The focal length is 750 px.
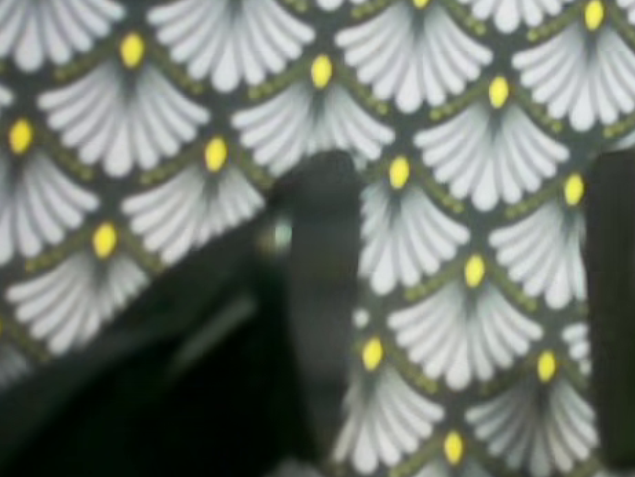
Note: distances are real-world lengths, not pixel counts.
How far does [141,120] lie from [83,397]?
0.341ft

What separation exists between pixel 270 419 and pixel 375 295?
0.068 meters

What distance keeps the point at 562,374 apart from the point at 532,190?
0.042 m

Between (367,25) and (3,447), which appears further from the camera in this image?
(367,25)

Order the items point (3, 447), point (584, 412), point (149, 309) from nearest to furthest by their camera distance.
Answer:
point (3, 447)
point (149, 309)
point (584, 412)

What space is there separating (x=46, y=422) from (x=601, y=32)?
139 millimetres

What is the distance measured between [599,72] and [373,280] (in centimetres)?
6.9

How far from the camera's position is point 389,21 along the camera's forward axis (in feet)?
0.540

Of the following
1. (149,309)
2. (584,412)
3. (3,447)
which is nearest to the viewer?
(3,447)

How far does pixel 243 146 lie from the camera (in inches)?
6.60

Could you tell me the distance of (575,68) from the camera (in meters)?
0.160

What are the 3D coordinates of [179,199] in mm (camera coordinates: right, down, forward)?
(-28, -8, 169)

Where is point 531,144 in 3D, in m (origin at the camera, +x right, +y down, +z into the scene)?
(0.048, -0.021, 0.162)

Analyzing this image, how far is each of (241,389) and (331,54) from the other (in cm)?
9.3

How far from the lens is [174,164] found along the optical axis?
0.169 meters

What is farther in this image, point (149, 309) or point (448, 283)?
point (448, 283)

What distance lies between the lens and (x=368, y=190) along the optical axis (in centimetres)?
16.6

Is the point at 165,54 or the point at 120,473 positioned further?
the point at 165,54

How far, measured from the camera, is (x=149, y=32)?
169mm

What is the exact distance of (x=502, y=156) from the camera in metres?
0.162

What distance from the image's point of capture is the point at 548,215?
0.161 meters

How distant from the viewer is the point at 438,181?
0.164 meters

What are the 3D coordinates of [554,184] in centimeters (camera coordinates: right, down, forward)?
(5.3, -1.2, 16.1)
